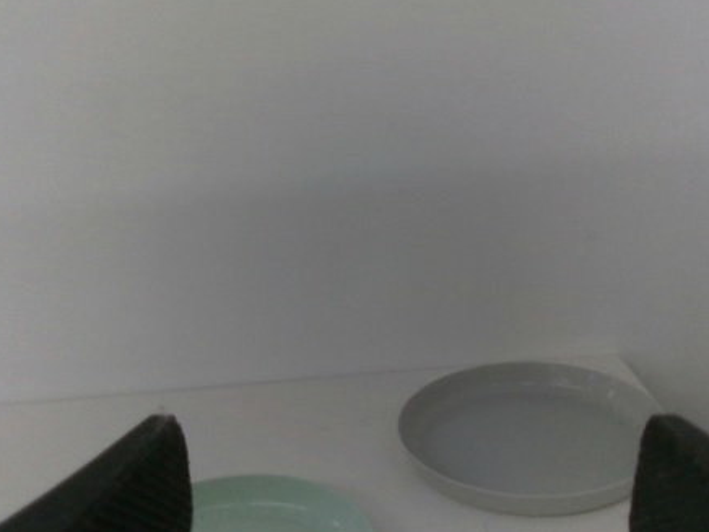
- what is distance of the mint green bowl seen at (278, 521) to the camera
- 0.46 meters
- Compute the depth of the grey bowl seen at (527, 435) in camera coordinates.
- 0.54 meters
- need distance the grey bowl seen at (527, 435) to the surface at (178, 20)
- 0.41 meters
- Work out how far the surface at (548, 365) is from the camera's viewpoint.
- 0.61 meters
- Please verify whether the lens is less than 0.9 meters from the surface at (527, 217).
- yes
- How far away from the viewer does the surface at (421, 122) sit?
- 0.59 meters
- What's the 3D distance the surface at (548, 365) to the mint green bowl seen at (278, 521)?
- 0.27 meters
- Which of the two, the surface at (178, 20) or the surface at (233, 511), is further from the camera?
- the surface at (178, 20)
